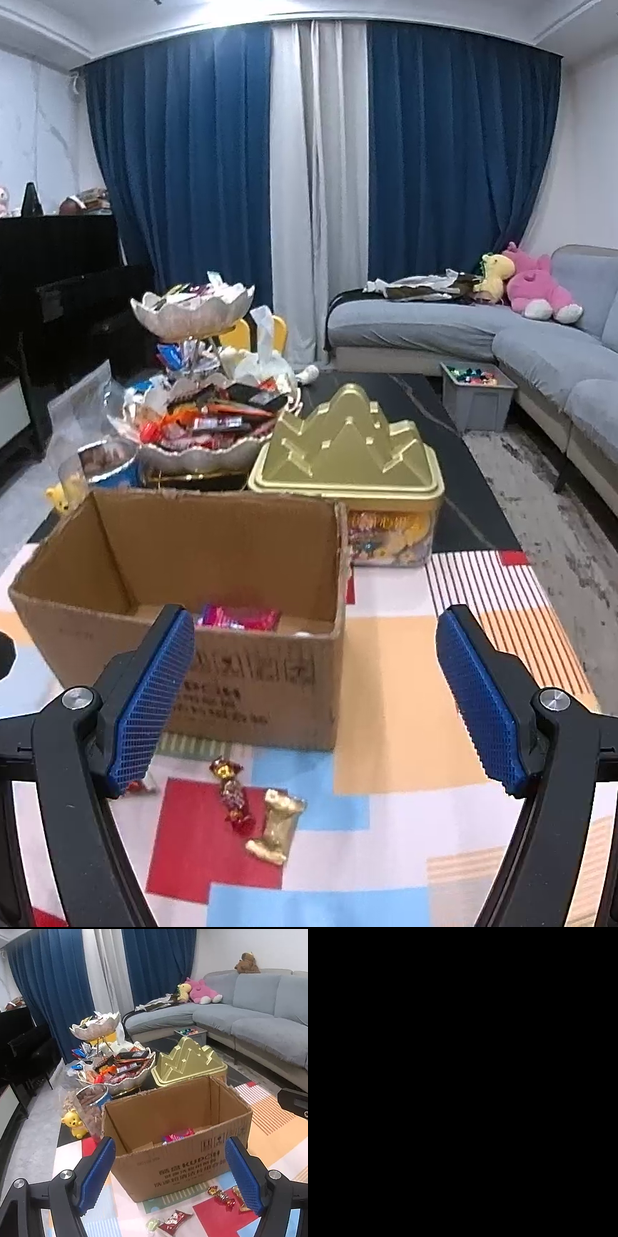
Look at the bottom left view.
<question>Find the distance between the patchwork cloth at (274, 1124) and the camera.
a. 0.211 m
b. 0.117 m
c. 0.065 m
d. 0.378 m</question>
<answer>d. 0.378 m</answer>
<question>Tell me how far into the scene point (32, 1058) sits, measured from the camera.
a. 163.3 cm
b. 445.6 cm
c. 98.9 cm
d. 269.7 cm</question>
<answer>a. 163.3 cm</answer>
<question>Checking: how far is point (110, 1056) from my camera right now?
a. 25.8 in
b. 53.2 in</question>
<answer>a. 25.8 in</answer>
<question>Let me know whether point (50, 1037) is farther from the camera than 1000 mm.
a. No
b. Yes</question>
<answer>b. Yes</answer>
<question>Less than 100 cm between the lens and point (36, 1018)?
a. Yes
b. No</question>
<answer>b. No</answer>
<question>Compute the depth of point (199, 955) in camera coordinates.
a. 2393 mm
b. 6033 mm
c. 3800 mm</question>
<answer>a. 2393 mm</answer>
